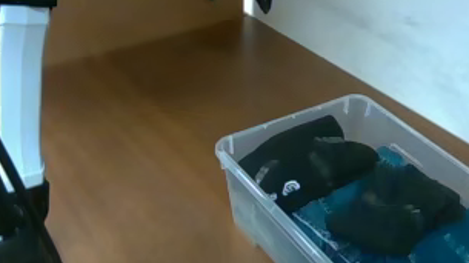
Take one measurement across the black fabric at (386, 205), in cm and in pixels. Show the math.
Real size ≈ 11.1 cm
Opposite edges: (363, 182), (420, 239)
Size in pixels = sqrt((420 - 363)^2 + (239 - 182)^2) = 81 px
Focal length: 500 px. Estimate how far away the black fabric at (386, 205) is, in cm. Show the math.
Distance from the camera = focal length * real size / size in pixels = 500 * 11.1 / 81 = 68.5 cm
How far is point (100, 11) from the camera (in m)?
1.086
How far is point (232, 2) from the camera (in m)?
1.311
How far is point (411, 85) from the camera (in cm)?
103.9
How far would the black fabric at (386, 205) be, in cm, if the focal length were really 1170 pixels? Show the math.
Distance from the camera = focal length * real size / size in pixels = 1170 * 11.1 / 81 = 160.3 cm
